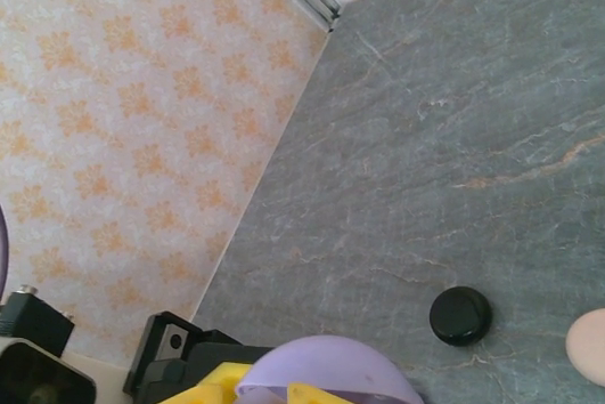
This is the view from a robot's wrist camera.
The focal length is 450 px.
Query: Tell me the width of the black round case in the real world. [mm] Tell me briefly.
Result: About 47 millimetres.
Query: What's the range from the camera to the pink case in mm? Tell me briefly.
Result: The pink case sits about 275 millimetres away.
